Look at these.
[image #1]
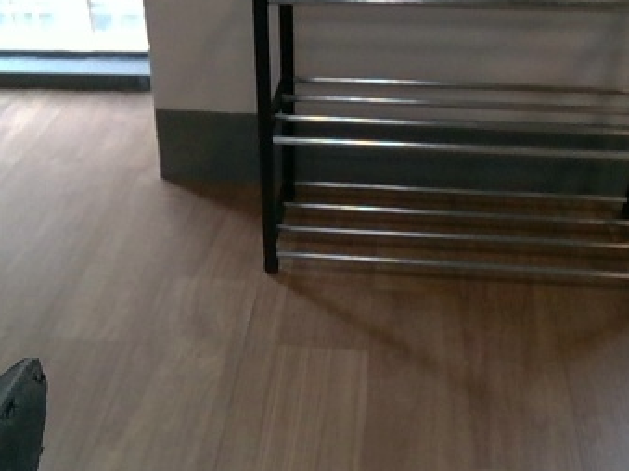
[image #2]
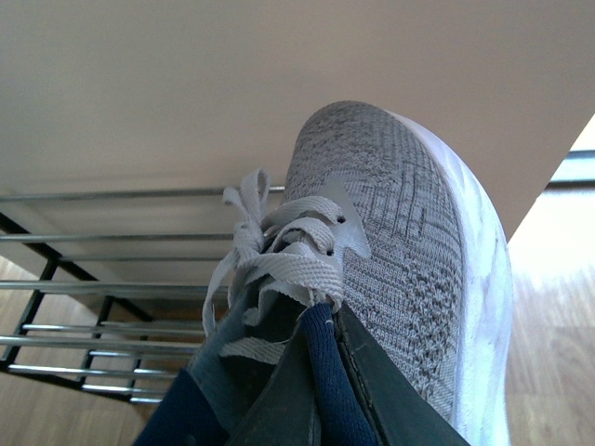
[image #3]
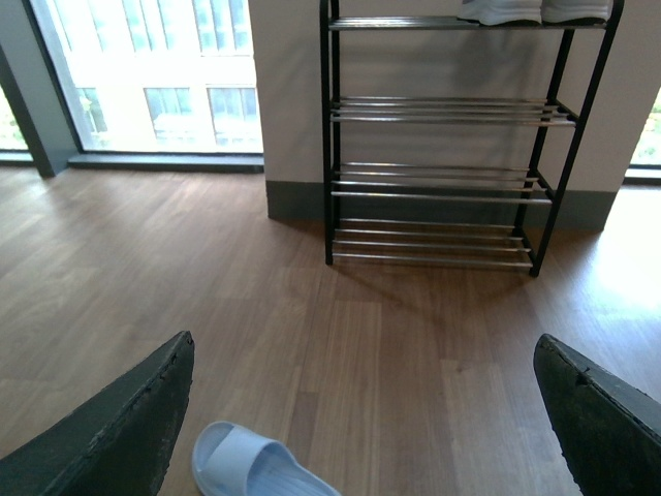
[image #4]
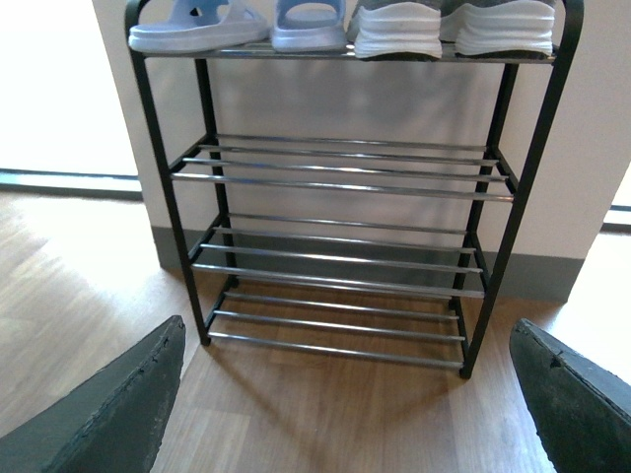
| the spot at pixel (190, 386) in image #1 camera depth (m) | 0.79 |
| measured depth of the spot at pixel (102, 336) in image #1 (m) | 0.84 |
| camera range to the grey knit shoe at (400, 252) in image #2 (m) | 0.12 |
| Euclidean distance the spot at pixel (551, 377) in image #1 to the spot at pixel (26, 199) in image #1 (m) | 0.79 |
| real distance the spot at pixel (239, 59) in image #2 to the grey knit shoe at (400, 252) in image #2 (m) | 0.28 |
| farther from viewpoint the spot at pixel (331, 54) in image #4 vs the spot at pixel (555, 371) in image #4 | spot at pixel (331, 54) in image #4 |
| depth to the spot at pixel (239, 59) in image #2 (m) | 0.34 |
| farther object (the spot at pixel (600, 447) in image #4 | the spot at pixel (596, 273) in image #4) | spot at pixel (596, 273) in image #4 |
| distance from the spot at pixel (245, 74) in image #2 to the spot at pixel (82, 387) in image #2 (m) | 0.62 |
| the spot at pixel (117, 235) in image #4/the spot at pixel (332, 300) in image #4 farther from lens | spot at pixel (117, 235) in image #4 |
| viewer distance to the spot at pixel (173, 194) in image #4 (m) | 0.59 |
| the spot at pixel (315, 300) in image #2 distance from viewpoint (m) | 0.09 |
